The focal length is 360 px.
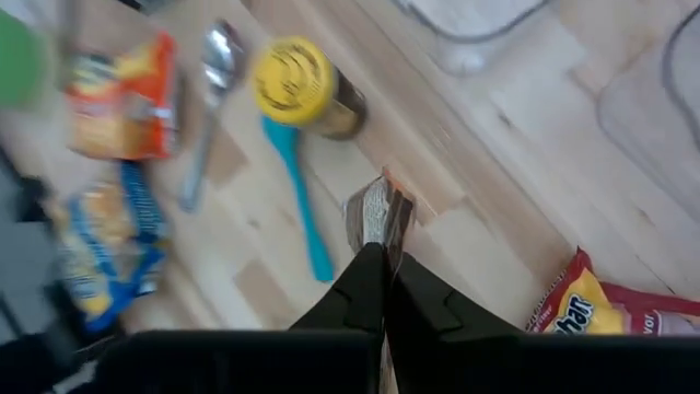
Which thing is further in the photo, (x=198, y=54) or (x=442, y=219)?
(x=198, y=54)

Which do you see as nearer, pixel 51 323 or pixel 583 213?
pixel 583 213

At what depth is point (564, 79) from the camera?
0.264 meters

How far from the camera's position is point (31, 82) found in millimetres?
394

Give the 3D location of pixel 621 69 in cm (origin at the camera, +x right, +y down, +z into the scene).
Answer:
(19.6, -9.4, 25.4)

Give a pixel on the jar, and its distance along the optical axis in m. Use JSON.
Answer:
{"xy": [301, 85], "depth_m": 0.202}

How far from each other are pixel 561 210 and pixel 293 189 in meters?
0.220

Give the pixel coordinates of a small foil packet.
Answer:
(377, 212)

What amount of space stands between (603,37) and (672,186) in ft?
0.385

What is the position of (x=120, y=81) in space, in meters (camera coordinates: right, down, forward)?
(-0.199, -0.102, 0.305)

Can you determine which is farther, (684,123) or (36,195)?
(36,195)

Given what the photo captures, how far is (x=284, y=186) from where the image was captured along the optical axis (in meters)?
0.326

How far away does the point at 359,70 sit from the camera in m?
0.303

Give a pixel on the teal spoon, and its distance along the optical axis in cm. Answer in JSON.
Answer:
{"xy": [301, 189], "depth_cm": 31.5}

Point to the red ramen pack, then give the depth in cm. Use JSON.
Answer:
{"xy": [596, 312], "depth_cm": 22.6}

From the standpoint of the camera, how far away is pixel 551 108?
0.267m

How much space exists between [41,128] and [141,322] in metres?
0.249

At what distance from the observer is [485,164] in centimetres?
28.1

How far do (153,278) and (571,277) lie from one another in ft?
1.165

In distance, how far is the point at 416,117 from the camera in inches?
11.53

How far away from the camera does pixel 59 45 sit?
15.24 inches
